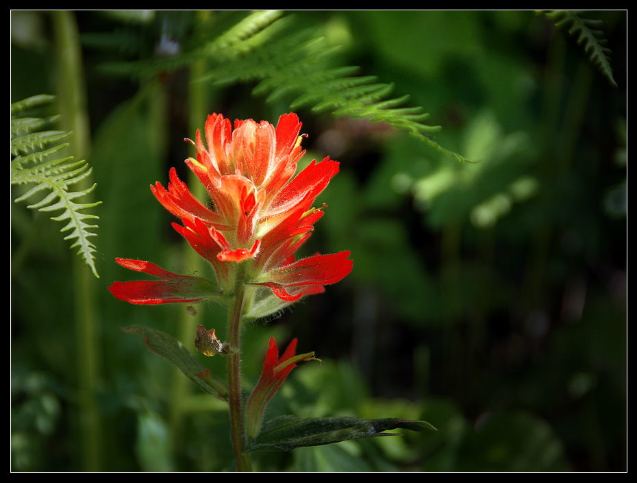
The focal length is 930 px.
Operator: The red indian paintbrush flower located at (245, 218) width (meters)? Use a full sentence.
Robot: The breadth of the red indian paintbrush flower located at (245, 218) is about 0.049 meters.
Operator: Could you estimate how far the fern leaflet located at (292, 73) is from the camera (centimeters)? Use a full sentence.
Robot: The fern leaflet located at (292, 73) has a depth from the camera of 25.7 centimeters.
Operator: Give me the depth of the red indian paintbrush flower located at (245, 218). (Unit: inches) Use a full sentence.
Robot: The red indian paintbrush flower located at (245, 218) has a depth from the camera of 8.8 inches.
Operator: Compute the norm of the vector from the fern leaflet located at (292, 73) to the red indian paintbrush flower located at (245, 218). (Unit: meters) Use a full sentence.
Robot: The distance separating the fern leaflet located at (292, 73) and the red indian paintbrush flower located at (245, 218) is roughly 0.055 meters.
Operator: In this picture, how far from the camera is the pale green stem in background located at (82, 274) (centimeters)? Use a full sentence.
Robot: Along the camera's viewing axis, the pale green stem in background located at (82, 274) is 32.2 centimeters out.
